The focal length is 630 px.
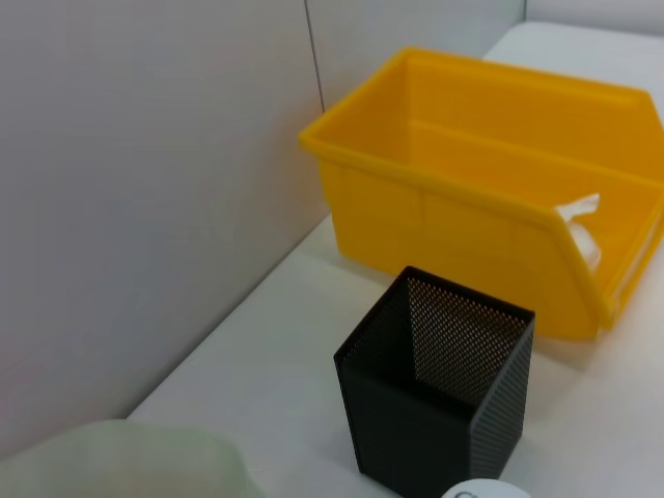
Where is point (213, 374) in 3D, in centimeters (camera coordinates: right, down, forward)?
(-7.8, 8.6, 44.4)

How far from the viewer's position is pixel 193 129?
1.299ft

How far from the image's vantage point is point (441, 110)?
51.1 centimetres

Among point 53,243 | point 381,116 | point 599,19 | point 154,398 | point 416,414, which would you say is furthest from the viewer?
point 599,19

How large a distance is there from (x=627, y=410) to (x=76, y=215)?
1.106 feet

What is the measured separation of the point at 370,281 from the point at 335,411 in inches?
4.62

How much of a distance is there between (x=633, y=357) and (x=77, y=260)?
1.131 ft

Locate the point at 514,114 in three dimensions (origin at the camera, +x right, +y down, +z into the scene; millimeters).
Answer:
(141, -103, 474)

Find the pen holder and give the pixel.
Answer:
(436, 398)

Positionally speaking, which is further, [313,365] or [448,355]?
[313,365]

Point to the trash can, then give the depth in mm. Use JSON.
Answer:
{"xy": [431, 425], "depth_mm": 289}

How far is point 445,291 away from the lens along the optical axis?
0.33 metres

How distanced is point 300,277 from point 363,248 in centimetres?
5.7

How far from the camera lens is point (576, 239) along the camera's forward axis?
1.413 feet

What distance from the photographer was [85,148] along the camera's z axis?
1.107 feet

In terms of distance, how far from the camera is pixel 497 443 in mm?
327

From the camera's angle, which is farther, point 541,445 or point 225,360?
point 225,360

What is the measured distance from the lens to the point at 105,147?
0.35 m

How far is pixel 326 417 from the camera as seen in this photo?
15.96 inches
